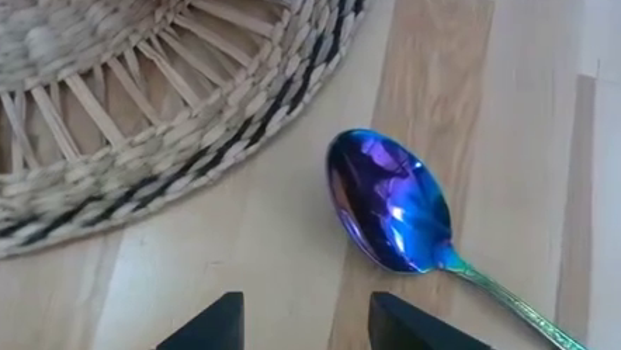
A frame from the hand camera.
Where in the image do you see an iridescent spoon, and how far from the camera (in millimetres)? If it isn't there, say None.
(389, 221), 164 millimetres

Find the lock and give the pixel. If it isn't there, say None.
None

